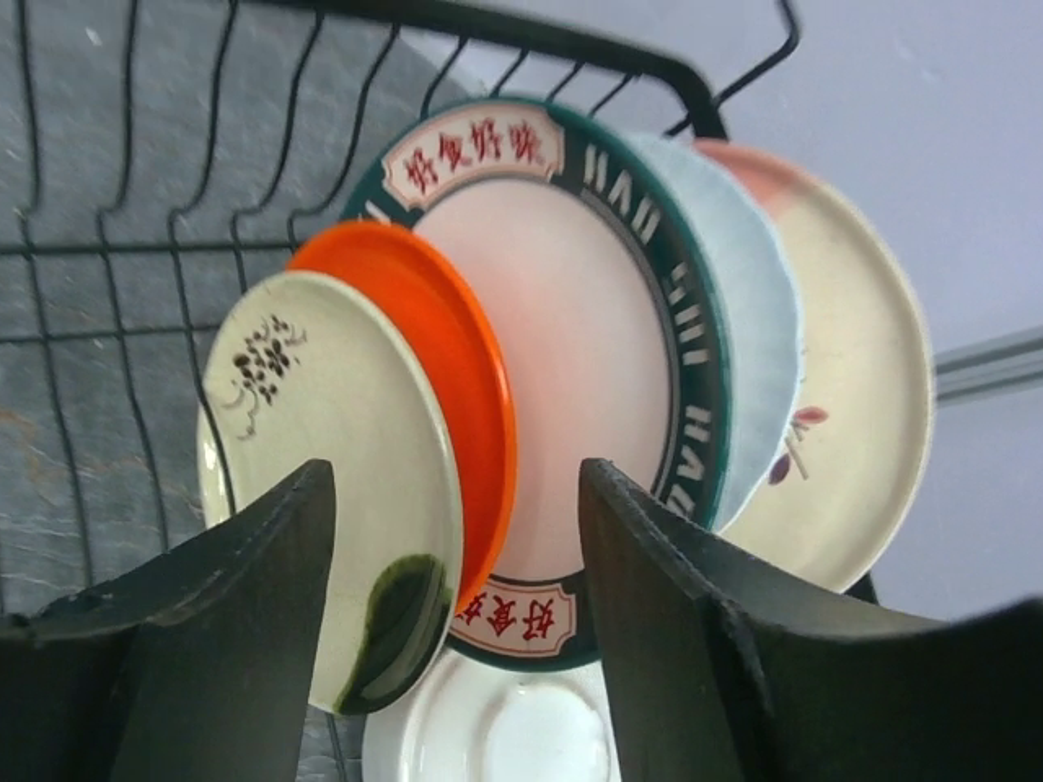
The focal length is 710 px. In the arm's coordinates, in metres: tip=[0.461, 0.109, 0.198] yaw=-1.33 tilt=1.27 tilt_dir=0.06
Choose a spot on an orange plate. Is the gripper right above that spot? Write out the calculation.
Orange plate: pixel (369, 253)
Where the gripper would land: (240, 553)
Gap right in the image ≈ 0.009 m
Gap up in the image ≈ 0.095 m
Image right, in the arm's axes = (cos(yaw), sin(yaw)) = (cos(-1.33), sin(-1.33)) = (0.238, -0.971)
Image up, in the arm's axes = (-sin(yaw), cos(yaw)) = (0.971, 0.238)
Move = gap right × image right + gap up × image up = 0.009 × (0.238, -0.971) + 0.095 × (0.971, 0.238) = (0.094, 0.014) m
Goal = tip + move = (0.461, 0.109) + (0.094, 0.014) = (0.555, 0.123) m
Length of the move = √(0.094² + 0.014²) = 0.095 m
Lined up (within 0.02 m)? 0.095 ≥ 0.02, so no
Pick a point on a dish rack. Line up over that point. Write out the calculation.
Dish rack: pixel (4, 300)
Where the gripper would land: (240, 553)
Gap right in the image ≈ -0.104 m
Gap up in the image ≈ 0.092 m
Image right, in the arm's axes = (cos(yaw), sin(yaw)) = (cos(-1.33), sin(-1.33)) = (0.238, -0.971)
Image up, in the arm's axes = (-sin(yaw), cos(yaw)) = (0.971, 0.238)
Move = gap right × image right + gap up × image up = -0.104 × (0.238, -0.971) + 0.092 × (0.971, 0.238) = (0.065, 0.123) m
Goal = tip + move = (0.461, 0.109) + (0.065, 0.123) = (0.526, 0.232) m
Length of the move = √(0.065² + 0.123²) = 0.139 m
Lined up before the move (within 0.02 m)? 0.139 ≥ 0.02, so no
